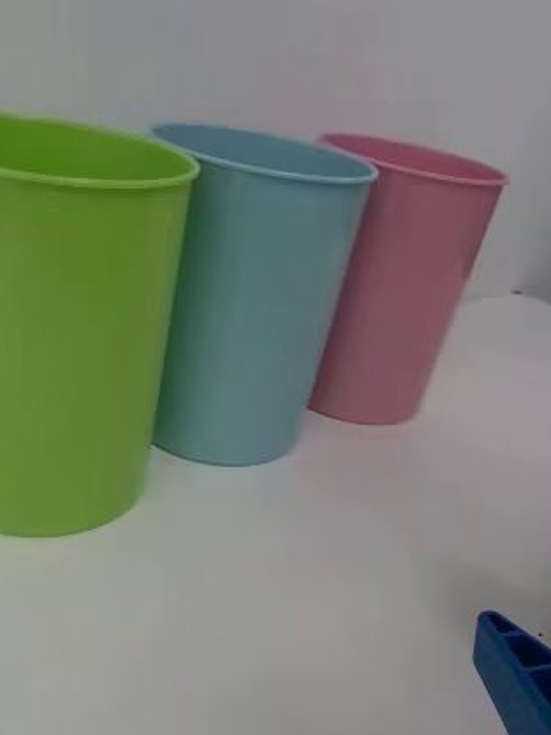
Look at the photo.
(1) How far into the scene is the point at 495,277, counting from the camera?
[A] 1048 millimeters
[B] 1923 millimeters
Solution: A
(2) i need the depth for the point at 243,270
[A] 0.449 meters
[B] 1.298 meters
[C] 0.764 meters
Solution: A
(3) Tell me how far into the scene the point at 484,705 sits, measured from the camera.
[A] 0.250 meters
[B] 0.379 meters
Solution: B
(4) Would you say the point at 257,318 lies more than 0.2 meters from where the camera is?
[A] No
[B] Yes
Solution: B
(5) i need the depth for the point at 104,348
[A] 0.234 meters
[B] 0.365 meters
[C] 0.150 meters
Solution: B
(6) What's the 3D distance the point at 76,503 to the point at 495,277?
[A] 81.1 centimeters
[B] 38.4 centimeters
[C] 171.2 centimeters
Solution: A
